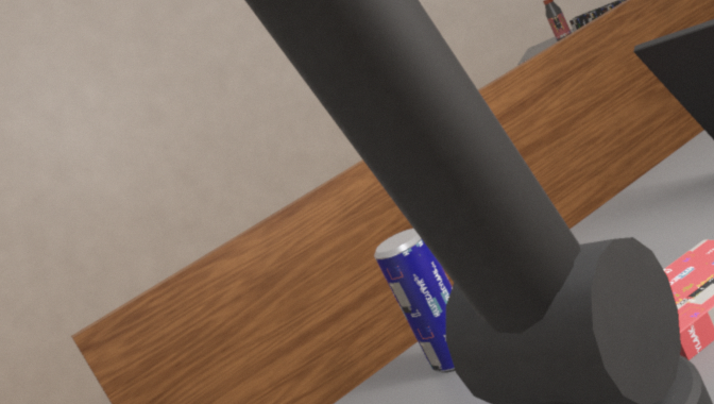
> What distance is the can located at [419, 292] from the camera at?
75.7 cm
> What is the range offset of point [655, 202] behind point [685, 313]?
30.2 cm
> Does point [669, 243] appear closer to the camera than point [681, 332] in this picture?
No
